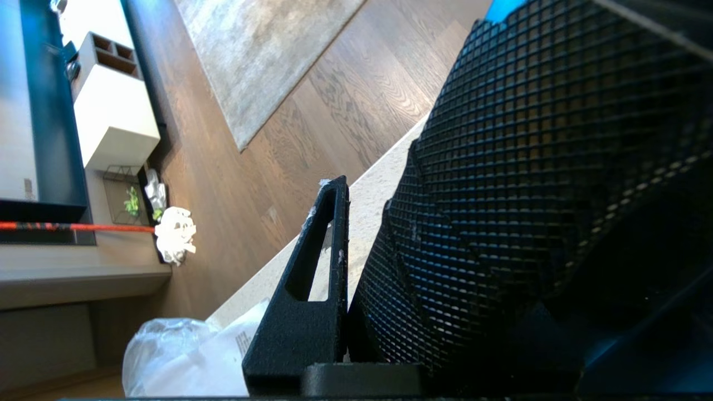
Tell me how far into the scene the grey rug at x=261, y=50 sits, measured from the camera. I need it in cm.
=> 206.0 cm
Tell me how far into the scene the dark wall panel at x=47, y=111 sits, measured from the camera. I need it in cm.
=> 250.0 cm
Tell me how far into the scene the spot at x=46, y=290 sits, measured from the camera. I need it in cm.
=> 195.6 cm
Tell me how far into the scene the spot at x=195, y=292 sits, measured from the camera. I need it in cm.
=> 225.7 cm
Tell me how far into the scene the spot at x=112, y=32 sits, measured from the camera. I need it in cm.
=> 286.0 cm
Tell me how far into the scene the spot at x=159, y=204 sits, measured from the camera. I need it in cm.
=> 252.6 cm
